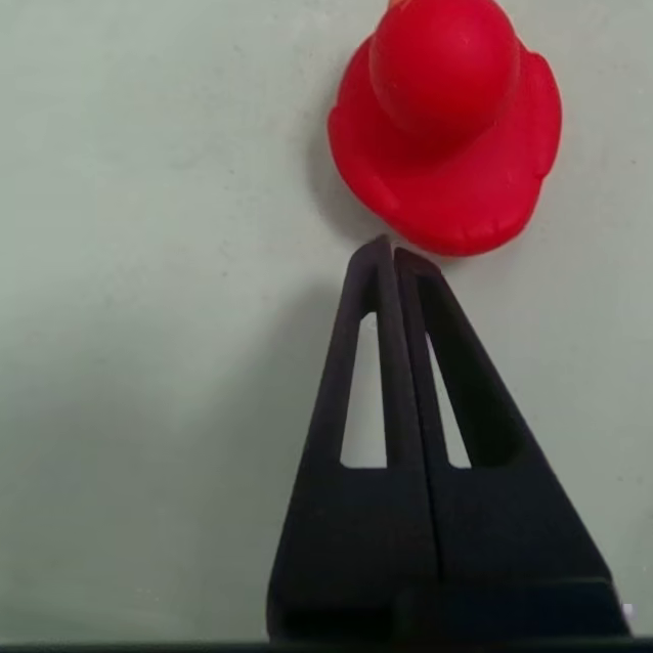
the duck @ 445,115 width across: 45 mm
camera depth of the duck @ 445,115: 110 mm
